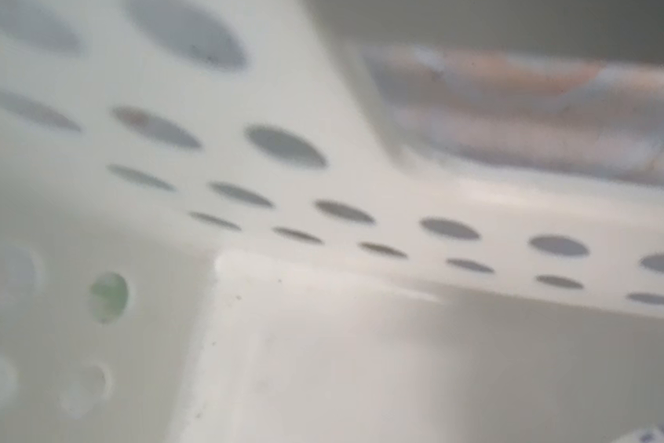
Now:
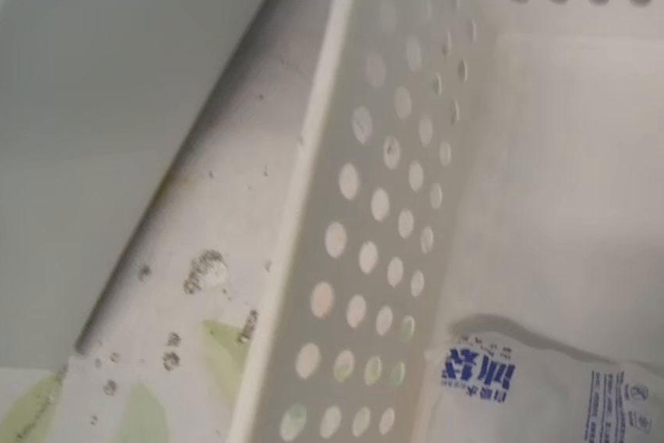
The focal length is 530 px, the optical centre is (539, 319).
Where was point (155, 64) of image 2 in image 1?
out of view
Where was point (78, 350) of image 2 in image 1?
out of view
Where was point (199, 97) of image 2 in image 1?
out of view
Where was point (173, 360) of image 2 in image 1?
out of view
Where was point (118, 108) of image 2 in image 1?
out of view
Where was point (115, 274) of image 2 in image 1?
out of view
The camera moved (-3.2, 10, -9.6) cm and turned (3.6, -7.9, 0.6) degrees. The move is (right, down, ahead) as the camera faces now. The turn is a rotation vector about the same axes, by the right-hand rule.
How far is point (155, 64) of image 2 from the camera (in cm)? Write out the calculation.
Same point in image 1: out of view, so can't triangulate
Depth by eye ~ 20.7 cm
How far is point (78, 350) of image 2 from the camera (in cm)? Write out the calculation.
Same point in image 1: out of view, so can't triangulate
Depth by eye ~ 23.9 cm
